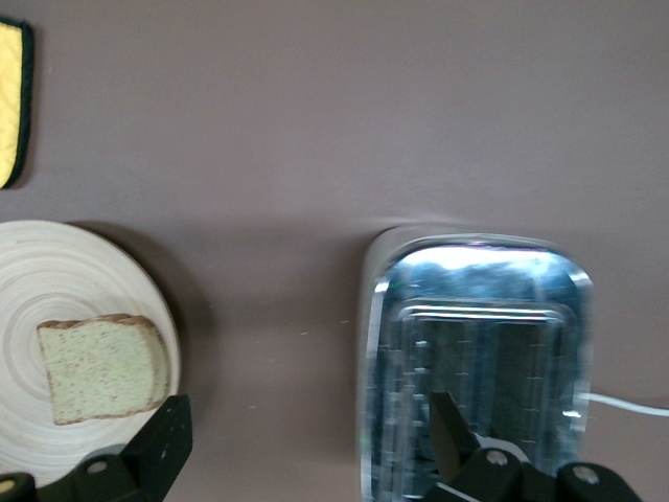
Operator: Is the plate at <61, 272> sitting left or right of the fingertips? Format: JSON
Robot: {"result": "left"}
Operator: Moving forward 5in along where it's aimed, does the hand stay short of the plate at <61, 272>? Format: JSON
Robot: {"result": true}
